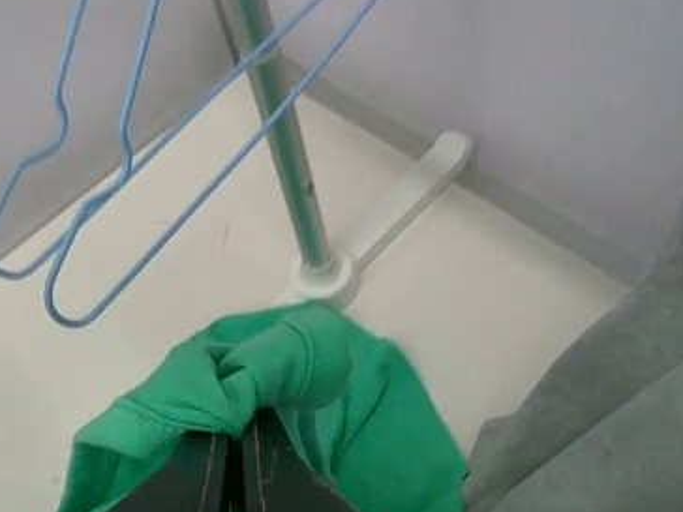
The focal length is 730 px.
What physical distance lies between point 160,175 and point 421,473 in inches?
16.92

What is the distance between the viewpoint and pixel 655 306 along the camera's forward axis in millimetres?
393

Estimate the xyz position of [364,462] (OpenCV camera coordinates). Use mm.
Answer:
(17, 150, 528)

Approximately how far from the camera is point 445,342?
0.601 metres

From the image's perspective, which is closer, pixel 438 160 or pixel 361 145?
pixel 438 160

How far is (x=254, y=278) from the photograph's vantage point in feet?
2.194

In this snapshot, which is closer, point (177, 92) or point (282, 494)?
point (282, 494)

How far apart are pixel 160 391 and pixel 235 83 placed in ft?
2.494

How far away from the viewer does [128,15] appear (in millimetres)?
775

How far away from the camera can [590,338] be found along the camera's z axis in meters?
0.427

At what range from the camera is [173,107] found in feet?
2.849

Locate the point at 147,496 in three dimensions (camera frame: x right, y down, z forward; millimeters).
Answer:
(-25, 31, 89)

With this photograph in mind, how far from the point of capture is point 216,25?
865mm

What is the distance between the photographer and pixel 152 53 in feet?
2.692

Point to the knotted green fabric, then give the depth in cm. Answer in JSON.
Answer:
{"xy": [301, 362], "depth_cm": 13.3}

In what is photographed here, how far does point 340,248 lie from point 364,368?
120 millimetres

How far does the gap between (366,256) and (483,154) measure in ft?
0.481

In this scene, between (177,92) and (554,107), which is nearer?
(554,107)
